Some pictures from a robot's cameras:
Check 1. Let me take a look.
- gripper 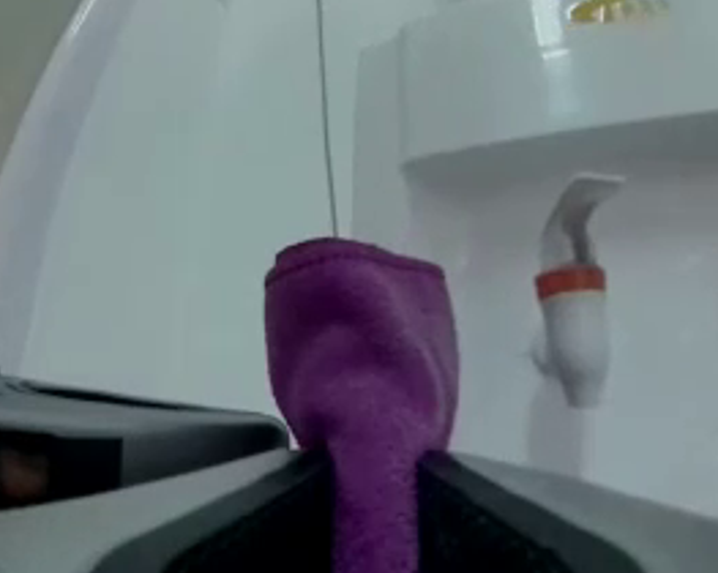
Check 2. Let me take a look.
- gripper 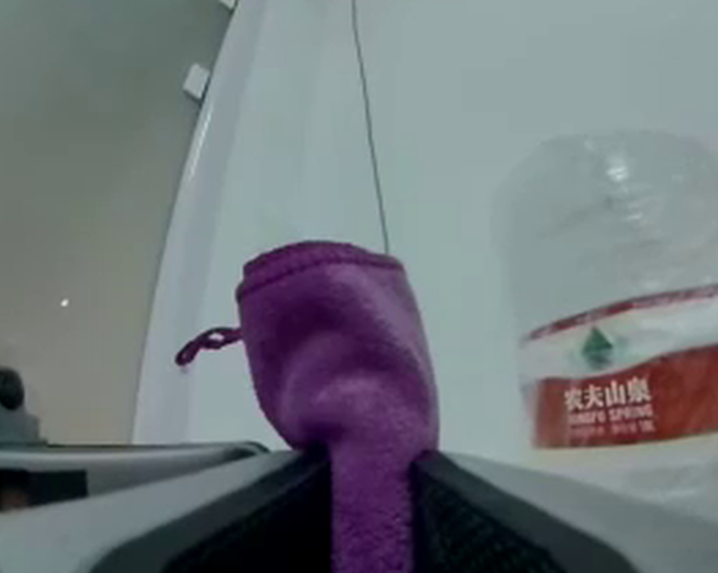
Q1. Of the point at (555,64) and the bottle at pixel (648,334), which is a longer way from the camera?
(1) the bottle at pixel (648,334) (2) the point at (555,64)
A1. (2)

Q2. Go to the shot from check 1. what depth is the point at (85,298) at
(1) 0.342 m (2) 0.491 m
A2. (2)

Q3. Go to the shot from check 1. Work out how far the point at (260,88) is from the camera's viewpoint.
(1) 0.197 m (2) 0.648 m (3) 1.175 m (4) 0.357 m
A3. (2)

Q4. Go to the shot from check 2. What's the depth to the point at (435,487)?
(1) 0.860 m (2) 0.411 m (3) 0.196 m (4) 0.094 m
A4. (4)

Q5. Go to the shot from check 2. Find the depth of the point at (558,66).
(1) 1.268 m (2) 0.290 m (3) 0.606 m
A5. (3)

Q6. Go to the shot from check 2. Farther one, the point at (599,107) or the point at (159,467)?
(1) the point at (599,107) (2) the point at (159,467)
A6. (1)

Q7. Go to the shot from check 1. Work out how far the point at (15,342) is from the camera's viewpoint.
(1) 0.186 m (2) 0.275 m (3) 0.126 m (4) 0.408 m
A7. (4)

